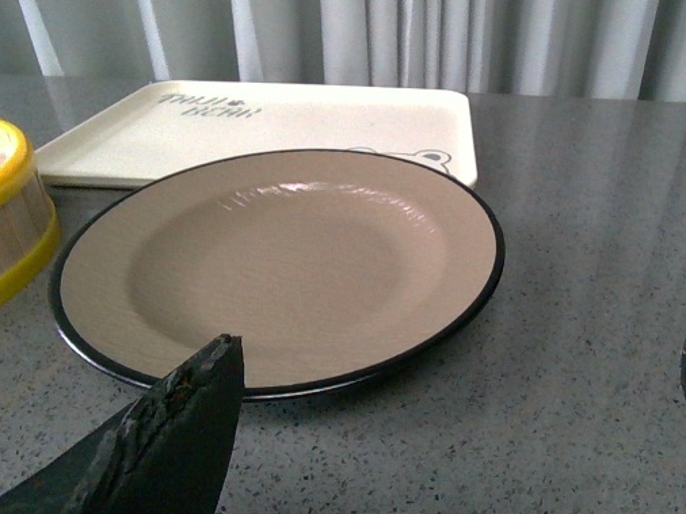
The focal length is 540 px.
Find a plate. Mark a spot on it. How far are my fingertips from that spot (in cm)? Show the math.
Where the fingertips would meet: at (449, 352), depth ~ 10.0 cm
Plate: at (342, 261), depth ~ 31.8 cm
Forward = object depth - fingertip depth = 31.8 - 10.0 = 21.8 cm
Right of the fingertips ~ -4.6 cm
Down from the fingertips ~ -0.5 cm
Distance = sqrt(forward**2 + right**2 + down**2) = sqrt(21.8**2 + (-4.6)**2 + (-0.5)**2) = 22.3 cm
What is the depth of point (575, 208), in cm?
42.6
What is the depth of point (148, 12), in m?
0.660
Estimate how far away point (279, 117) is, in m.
0.599
